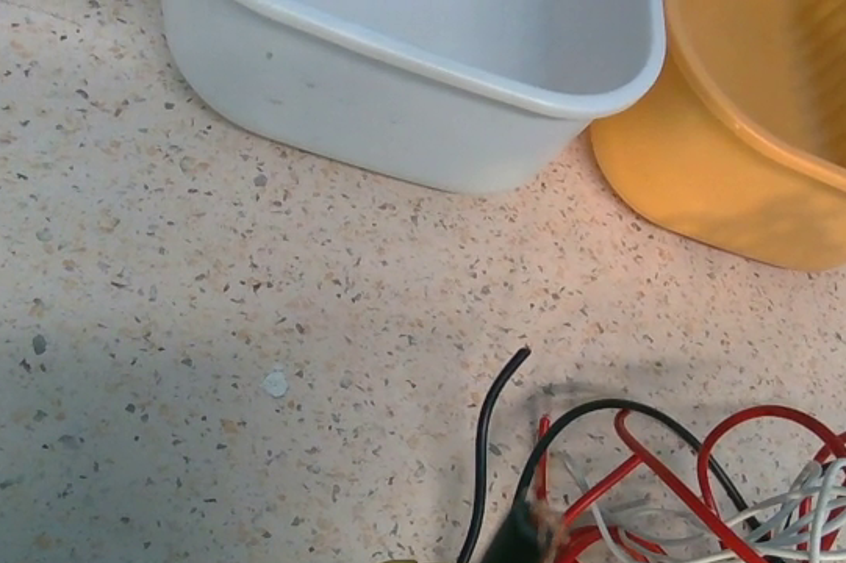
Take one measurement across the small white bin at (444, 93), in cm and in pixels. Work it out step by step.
Real span ≈ 13.5 cm
Opposite edges: (200, 95), (640, 95)
Span in pixels = 640 - 200 = 440 px
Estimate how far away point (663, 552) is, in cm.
20.3
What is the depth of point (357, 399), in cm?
18.8
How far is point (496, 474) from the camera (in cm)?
19.5
